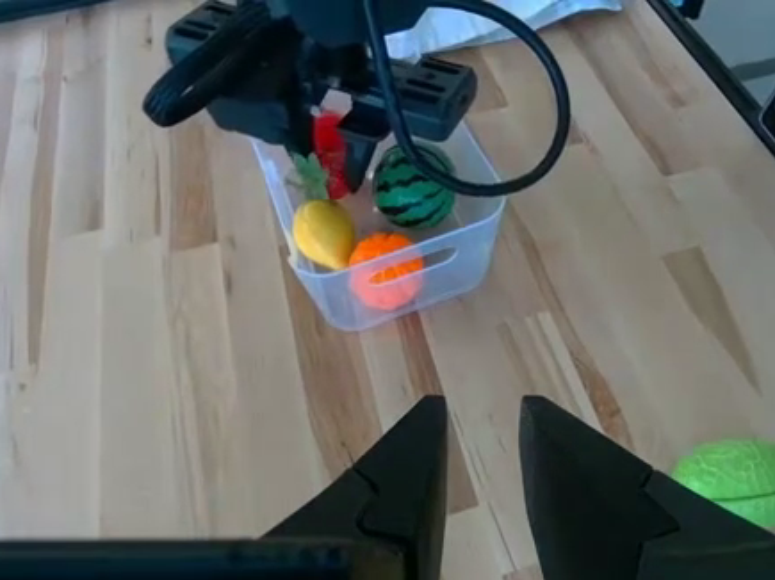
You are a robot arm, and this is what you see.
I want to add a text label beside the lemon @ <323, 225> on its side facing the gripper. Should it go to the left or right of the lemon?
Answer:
right
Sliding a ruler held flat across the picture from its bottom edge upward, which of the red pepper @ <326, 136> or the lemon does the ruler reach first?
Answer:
the lemon
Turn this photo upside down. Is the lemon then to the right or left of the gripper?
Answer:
right
